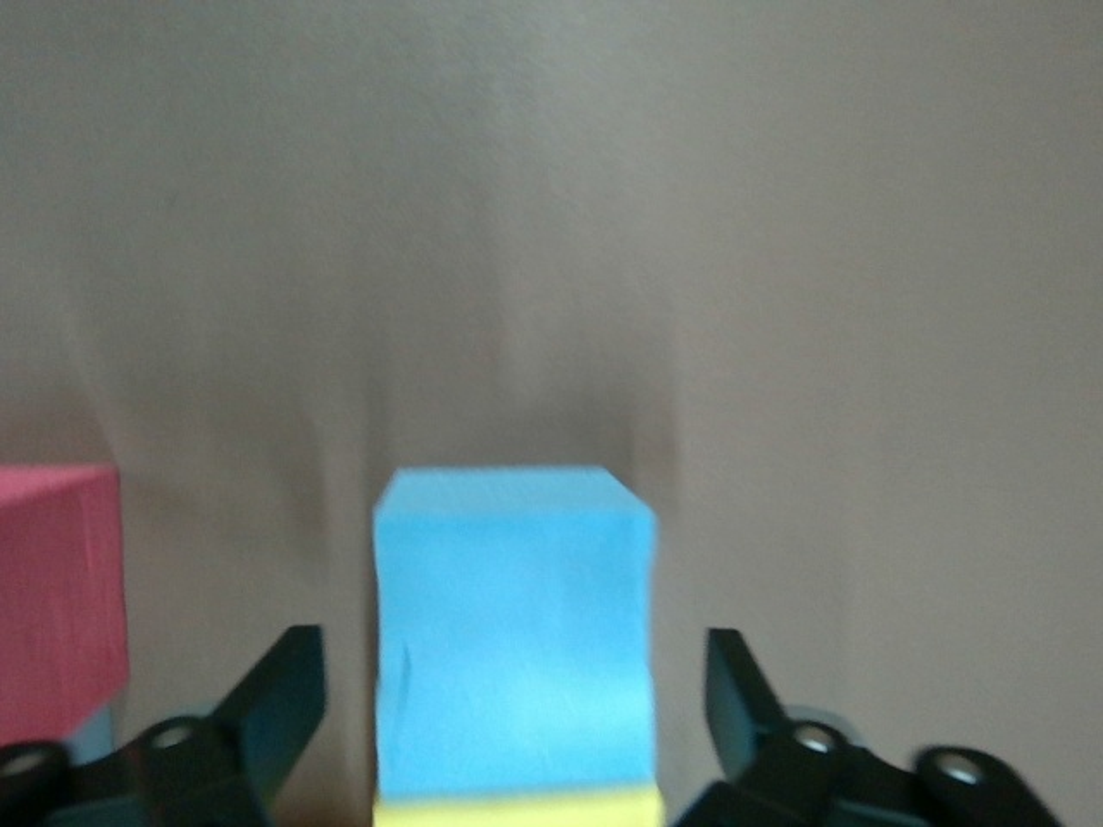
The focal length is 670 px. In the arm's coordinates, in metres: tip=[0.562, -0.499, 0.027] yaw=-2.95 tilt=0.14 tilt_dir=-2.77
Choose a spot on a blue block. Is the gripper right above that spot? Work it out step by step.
Blue block: pixel (514, 629)
Where the gripper would land: (515, 673)
Gap right in the picture ≈ -0.002 m
Gap up in the picture ≈ 0.022 m
Picture right, in the arm's axes = (cos(yaw), sin(yaw)) = (cos(-2.95), sin(-2.95)) = (-0.982, -0.190)
Picture up, in the arm's axes = (-sin(yaw), cos(yaw)) = (0.190, -0.982)
Move = gap right × picture right + gap up × picture up = -0.002 × (-0.982, -0.190) + 0.022 × (0.190, -0.982) = (0.006, -0.021) m
Goal = tip + move = (0.562, -0.499) + (0.006, -0.021) = (0.568, -0.520) m
Distance to move = √(0.006² + (-0.021)²) = 0.022 m
Lined up (within 0.02 m)? 0.022 ≥ 0.02, so no
